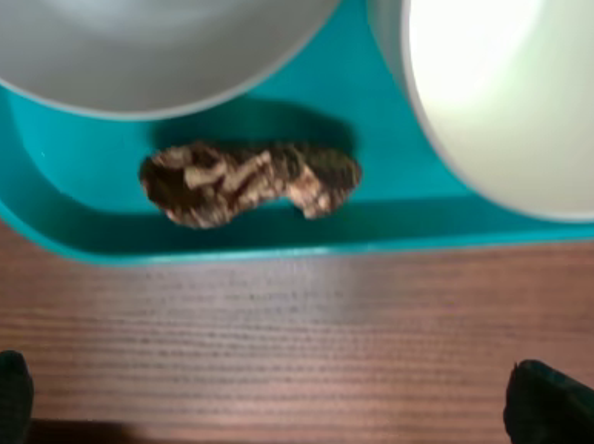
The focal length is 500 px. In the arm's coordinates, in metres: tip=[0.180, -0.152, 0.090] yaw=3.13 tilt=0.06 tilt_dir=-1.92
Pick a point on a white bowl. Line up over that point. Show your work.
White bowl: pixel (126, 20)
Spot straight below the gripper: (263, 194)
Offset right in the image ≈ -0.043 m
Offset up in the image ≈ 0.060 m
Image right, in the arm's axes = (cos(yaw), sin(yaw)) = (cos(3.13), sin(3.13)) = (-1.000, 0.012)
Image up, in the arm's axes = (-sin(yaw), cos(yaw)) = (-0.012, -1.000)
Move = offset right × image right + offset up × image up = -0.043 × (-1.000, 0.012) + 0.060 × (-0.012, -1.000) = (0.042, -0.061) m
New position = tip + move = (0.180, -0.152) + (0.042, -0.061) = (0.222, -0.213) m
Length of the move = √(0.042² + (-0.061)²) = 0.074 m
Lined up before moving (within 0.02 m)? 0.074 ≥ 0.02, so no
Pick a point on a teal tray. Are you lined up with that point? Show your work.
Teal tray: pixel (51, 159)
Spot straight below the gripper: (263, 194)
Offset right in the image ≈ -0.076 m
Offset up in the image ≈ 0.012 m
Image right, in the arm's axes = (cos(yaw), sin(yaw)) = (cos(3.13), sin(3.13)) = (-1.000, 0.012)
Image up, in the arm's axes = (-sin(yaw), cos(yaw)) = (-0.012, -1.000)
Move = offset right × image right + offset up × image up = -0.076 × (-1.000, 0.012) + 0.012 × (-0.012, -1.000) = (0.076, -0.013) m
New position = tip + move = (0.180, -0.152) + (0.076, -0.013) = (0.256, -0.165) m
Length of the move = √(0.076² + (-0.013)²) = 0.077 m
Lined up (within 0.02 m)? 0.077 ≥ 0.02, so no
